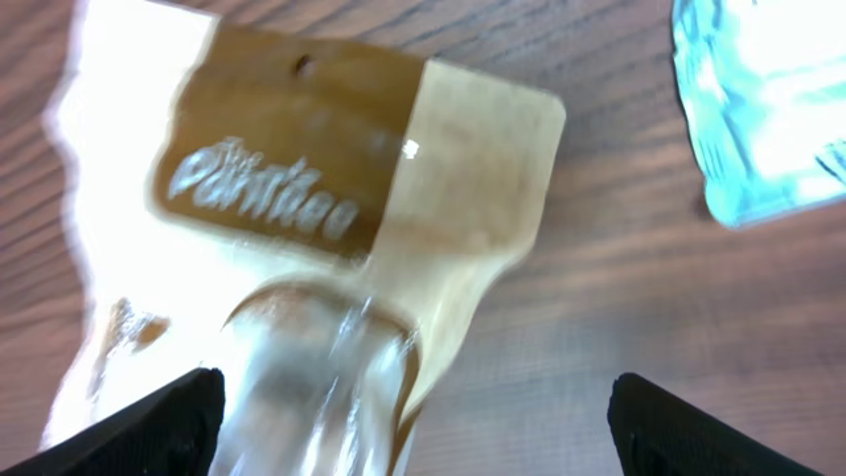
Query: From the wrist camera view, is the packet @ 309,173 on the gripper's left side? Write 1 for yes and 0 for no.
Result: 1
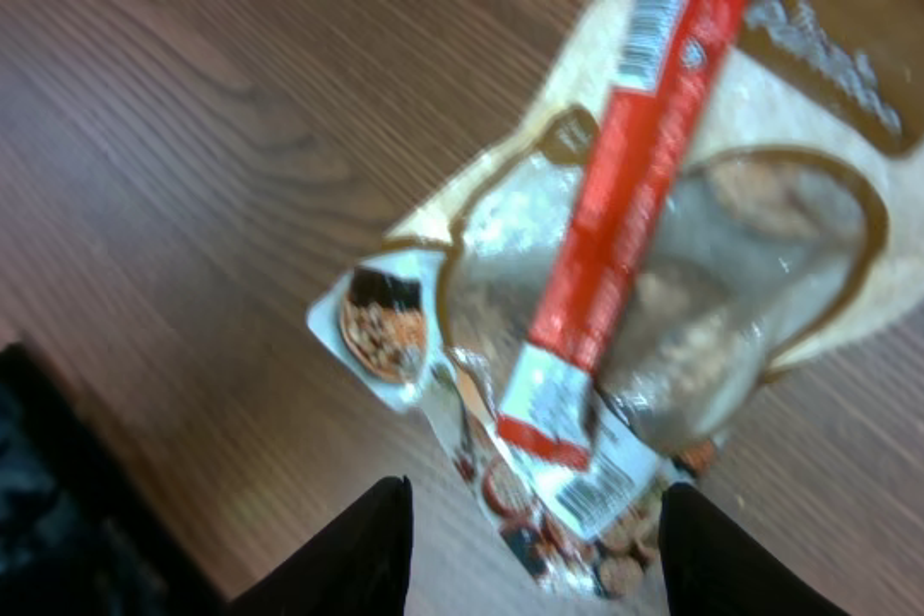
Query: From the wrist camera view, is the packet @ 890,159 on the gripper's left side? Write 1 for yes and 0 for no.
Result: 0
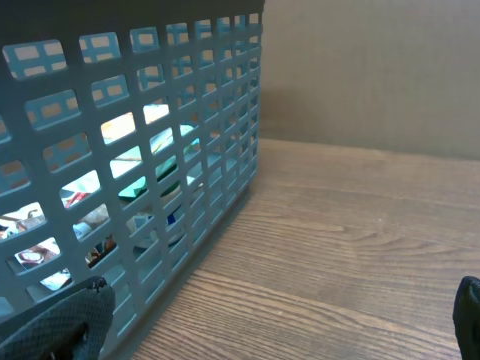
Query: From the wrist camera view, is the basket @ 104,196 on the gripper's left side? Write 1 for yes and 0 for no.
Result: 1
